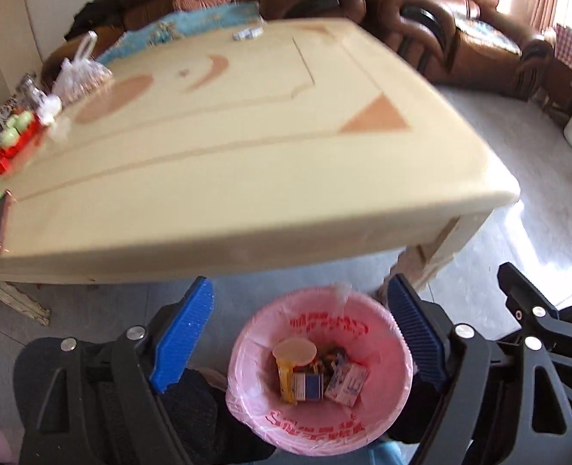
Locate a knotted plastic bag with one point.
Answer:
[81, 76]

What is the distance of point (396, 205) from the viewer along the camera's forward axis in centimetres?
23.3

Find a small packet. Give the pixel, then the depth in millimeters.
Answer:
[248,33], 565 millimeters

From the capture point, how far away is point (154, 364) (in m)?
0.068

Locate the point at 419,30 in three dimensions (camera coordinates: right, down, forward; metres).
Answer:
(0.675, -1.023, 0.935)

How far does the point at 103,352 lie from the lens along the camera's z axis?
69 millimetres

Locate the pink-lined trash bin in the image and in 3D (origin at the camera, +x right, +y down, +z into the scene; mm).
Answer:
[255,339], at (-49, 168, 392)

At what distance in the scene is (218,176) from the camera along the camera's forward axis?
0.878ft

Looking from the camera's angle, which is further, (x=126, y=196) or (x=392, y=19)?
(x=392, y=19)

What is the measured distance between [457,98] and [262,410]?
1.713m

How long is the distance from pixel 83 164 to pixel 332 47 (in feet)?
1.777

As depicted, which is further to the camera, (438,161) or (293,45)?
(293,45)

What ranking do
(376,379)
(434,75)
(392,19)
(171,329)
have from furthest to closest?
(434,75)
(392,19)
(376,379)
(171,329)

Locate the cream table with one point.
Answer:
[260, 175]

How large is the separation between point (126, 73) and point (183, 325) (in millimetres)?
746

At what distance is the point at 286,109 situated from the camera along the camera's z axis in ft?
1.078

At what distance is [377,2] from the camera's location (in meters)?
0.879

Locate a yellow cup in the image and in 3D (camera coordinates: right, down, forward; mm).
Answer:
(292, 358), at (10, 248, 480)

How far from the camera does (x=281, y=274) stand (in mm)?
711

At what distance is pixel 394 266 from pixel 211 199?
417mm

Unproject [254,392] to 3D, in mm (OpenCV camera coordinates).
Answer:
(-53, 259, 370)

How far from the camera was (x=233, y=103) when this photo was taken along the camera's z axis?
0.349 m
